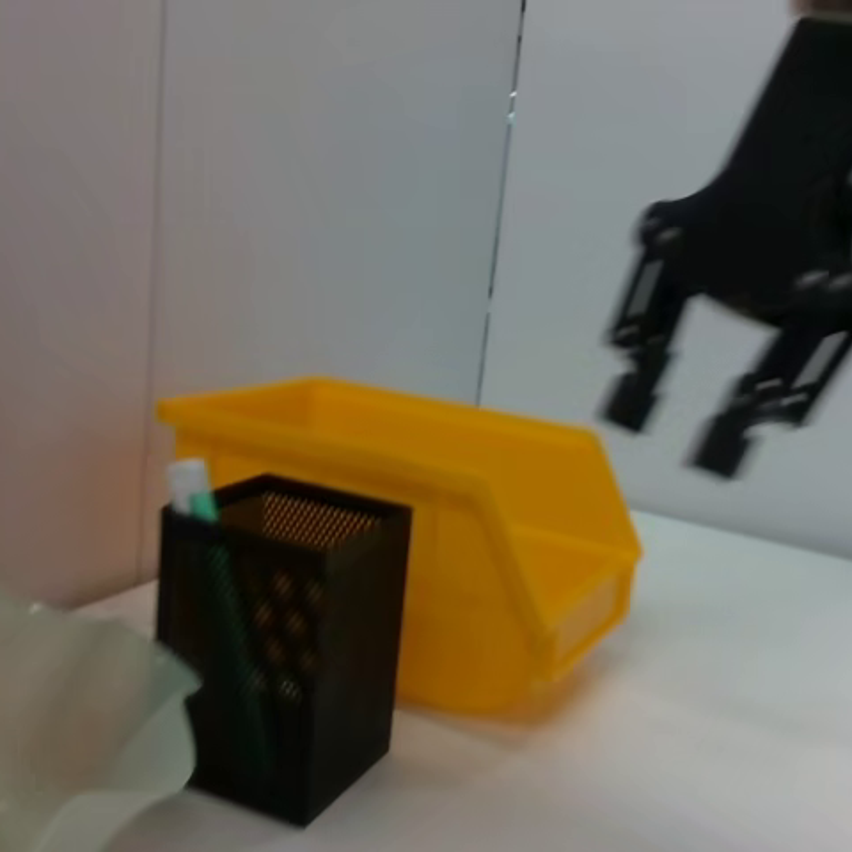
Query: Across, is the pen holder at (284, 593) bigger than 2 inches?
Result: Yes.
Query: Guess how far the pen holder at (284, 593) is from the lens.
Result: The pen holder at (284, 593) sits about 15.2 inches away.
